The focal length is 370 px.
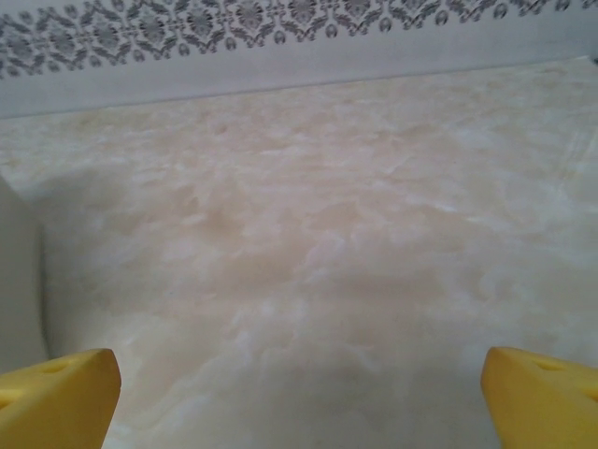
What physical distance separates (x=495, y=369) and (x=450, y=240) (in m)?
0.143

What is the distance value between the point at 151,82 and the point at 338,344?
0.431 meters

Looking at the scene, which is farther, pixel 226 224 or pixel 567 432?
pixel 226 224

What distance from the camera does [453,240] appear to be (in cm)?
22.3

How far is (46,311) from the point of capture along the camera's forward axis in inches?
8.92

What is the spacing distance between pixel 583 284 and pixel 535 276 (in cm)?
2.2

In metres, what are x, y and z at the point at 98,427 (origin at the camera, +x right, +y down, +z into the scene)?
(-0.047, 0.047, 0.085)

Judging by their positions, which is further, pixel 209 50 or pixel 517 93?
pixel 209 50

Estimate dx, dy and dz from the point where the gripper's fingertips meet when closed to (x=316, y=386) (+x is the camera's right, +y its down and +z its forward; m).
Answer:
(0.007, 0.038, 0.077)

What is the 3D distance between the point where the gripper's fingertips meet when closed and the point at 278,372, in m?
0.092

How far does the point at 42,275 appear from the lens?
251mm

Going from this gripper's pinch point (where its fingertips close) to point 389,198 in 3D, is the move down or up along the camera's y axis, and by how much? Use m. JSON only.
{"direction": "up", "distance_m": 0.056}

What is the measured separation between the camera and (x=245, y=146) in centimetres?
33.7

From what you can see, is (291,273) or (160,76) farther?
(160,76)

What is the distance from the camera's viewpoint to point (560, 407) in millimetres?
68

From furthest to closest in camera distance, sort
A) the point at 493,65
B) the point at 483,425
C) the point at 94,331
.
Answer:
the point at 493,65, the point at 94,331, the point at 483,425

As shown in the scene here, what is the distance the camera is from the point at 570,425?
6.6 centimetres

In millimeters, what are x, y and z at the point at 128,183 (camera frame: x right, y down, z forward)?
(-149, -39, 319)

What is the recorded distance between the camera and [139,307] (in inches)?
8.62

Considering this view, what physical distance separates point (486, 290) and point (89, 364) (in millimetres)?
186

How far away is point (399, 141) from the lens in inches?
12.15

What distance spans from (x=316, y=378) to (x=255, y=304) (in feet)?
0.183

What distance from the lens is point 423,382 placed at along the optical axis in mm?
165

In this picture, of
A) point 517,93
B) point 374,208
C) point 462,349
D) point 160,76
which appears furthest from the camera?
point 160,76

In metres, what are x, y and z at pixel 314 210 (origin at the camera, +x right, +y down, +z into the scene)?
(0.011, -0.012, 0.260)

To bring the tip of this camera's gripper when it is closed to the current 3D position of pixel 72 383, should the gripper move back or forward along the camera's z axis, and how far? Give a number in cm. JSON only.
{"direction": "back", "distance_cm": 1.8}

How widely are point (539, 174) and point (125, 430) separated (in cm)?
29.4
